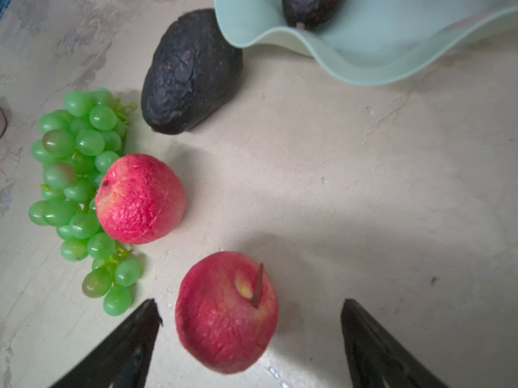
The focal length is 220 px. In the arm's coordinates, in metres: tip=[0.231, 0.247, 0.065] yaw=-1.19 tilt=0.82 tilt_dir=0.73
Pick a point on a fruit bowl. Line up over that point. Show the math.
Fruit bowl: at (385, 36)
Spot straight below the gripper: (254, 310)
Offset right in the picture: about 0.084 m
Offset up in the picture: about 0.155 m
Picture right, in the arm's axes = (cos(yaw), sin(yaw)) = (cos(-1.19), sin(-1.19)) = (0.372, -0.928)
Picture up, in the arm's axes = (-sin(yaw), cos(yaw)) = (0.928, 0.372)
Move = offset right * picture right + offset up * picture up = 0.084 * (0.372, -0.928) + 0.155 * (0.928, 0.372) = (0.175, -0.020) m
New position = tip + move = (0.231, 0.247) + (0.175, -0.020) = (0.406, 0.227) m
Length of the move = sqrt(0.175^2 + (-0.020)^2) = 0.176 m
Lined up already (within 0.02 m)? 0.176 >= 0.02, so no
